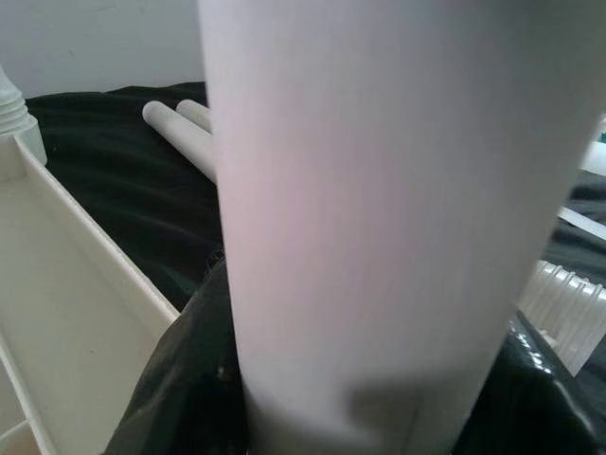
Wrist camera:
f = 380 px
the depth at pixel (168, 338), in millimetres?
Pixel (168, 338) sits about 61 millimetres away.
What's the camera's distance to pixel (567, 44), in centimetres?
Pixel (567, 44) sits about 4.0 centimetres away.
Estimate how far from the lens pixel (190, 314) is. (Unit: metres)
0.064 metres.
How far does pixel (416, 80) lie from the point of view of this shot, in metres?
Somewhere near 0.042 metres.
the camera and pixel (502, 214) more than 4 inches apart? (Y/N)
N
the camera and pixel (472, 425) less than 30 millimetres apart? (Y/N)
N
